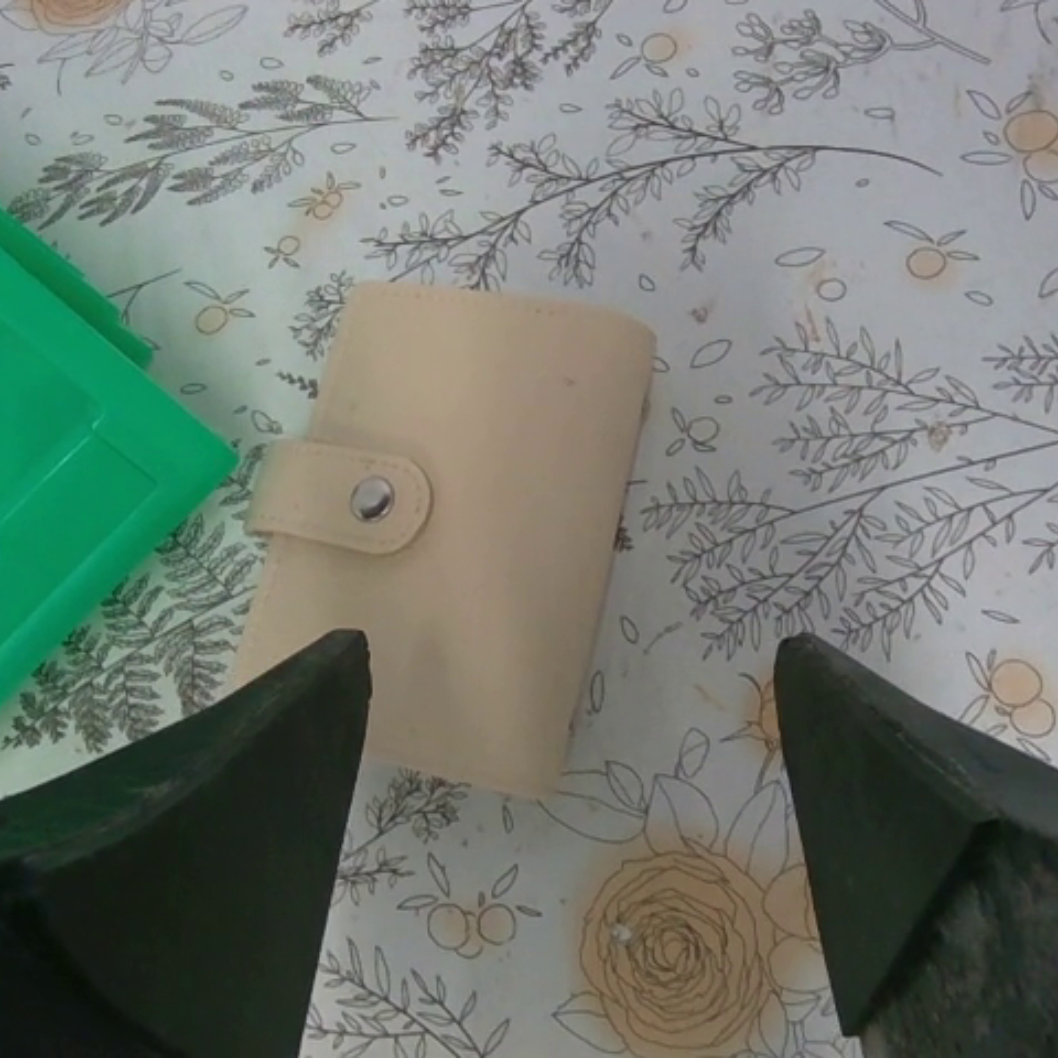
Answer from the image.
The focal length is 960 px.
**Report the depth value at the card holder seen at (459, 530). Roughly is fine.**
20 cm

**Report the depth value at the small metal snap seen at (375, 501). Roughly is fine.**
20 cm

**need distance the small metal snap seen at (375, 501) to the card holder seen at (459, 530)
Roughly is fine.**
2 cm

**check: width of the card holder seen at (459, 530) < 10 cm?**
yes

